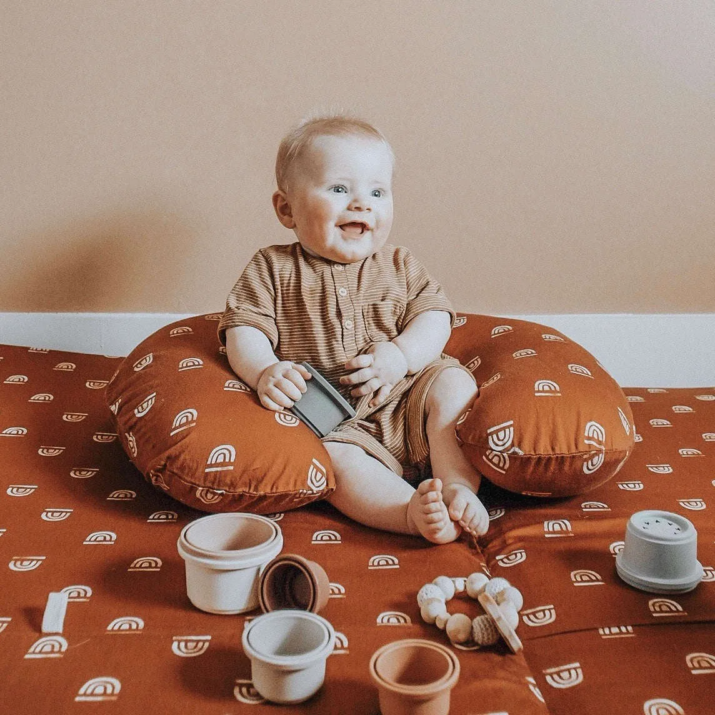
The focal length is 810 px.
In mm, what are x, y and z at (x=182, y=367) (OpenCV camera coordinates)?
(-275, 16, 1279)

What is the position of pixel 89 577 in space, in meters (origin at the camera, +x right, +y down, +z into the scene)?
(-0.32, 0.27, 0.98)

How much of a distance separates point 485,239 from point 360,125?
2.04ft

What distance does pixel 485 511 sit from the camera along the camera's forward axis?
113cm

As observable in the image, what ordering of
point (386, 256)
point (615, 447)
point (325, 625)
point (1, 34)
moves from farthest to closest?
1. point (1, 34)
2. point (386, 256)
3. point (615, 447)
4. point (325, 625)

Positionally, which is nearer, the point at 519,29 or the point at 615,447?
the point at 615,447

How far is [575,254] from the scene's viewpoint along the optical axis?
6.23ft

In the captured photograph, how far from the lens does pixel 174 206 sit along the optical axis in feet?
5.94

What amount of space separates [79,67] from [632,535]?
4.78 ft

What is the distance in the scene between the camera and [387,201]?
4.39ft

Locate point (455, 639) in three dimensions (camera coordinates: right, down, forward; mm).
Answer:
(104, 300, 864)

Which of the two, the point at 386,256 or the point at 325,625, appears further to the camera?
the point at 386,256

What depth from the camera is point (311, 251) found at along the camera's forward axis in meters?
1.38

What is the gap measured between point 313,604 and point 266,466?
0.27m

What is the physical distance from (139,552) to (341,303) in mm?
516

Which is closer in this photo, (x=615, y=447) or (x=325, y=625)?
(x=325, y=625)

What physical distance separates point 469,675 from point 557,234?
4.19 feet

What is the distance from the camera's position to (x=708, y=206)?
1.88 meters

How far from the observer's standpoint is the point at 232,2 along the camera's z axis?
67.3 inches

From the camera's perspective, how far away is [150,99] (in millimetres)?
1751

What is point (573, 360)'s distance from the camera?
4.40ft

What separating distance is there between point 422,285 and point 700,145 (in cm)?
84

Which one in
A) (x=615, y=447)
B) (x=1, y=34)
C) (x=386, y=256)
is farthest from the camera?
(x=1, y=34)
